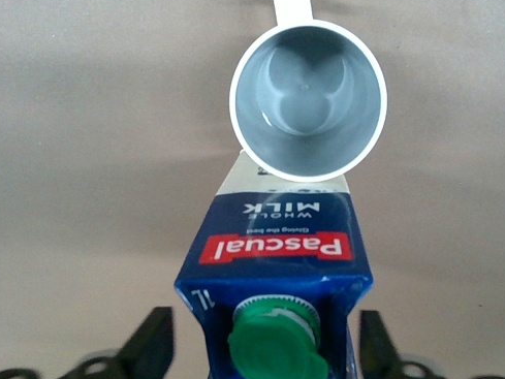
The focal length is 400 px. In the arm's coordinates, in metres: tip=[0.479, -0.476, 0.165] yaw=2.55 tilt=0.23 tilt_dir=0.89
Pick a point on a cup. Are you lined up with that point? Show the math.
Cup: pixel (309, 100)
Going straight down, the gripper lands at: (266, 338)
Error right in the picture ~ 0.023 m
Error up in the picture ~ 0.079 m
Picture right, in the arm's axes = (cos(yaw), sin(yaw)) = (cos(2.55), sin(2.55)) = (-0.830, 0.558)
Picture up, in the arm's axes = (-sin(yaw), cos(yaw)) = (-0.558, -0.830)
Move = error right * picture right + error up * picture up = 0.023 * (-0.830, 0.558) + 0.079 * (-0.558, -0.830) = (-0.063, -0.053) m
Target = tip + move = (0.479, -0.476) + (-0.063, -0.053) = (0.416, -0.529) m
Length of the move = sqrt((-0.063)**2 + (-0.053)**2) = 0.082 m
Lined up (within 0.02 m)? 0.082 >= 0.02, so no
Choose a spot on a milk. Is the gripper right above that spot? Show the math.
Milk: pixel (278, 245)
Going straight down, the gripper lands at: (266, 338)
Error right in the picture ~ 0.006 m
Error up in the picture ~ 0.041 m
Picture right, in the arm's axes = (cos(yaw), sin(yaw)) = (cos(2.55), sin(2.55)) = (-0.830, 0.558)
Picture up, in the arm's axes = (-sin(yaw), cos(yaw)) = (-0.558, -0.830)
Move = error right * picture right + error up * picture up = 0.006 * (-0.830, 0.558) + 0.041 * (-0.558, -0.830) = (-0.028, -0.031) m
Target = tip + move = (0.479, -0.476) + (-0.028, -0.031) = (0.451, -0.507) m
Length of the move = sqrt((-0.028)**2 + (-0.031)**2) = 0.042 m
Lined up (within 0.02 m)? 0.042 >= 0.02, so no
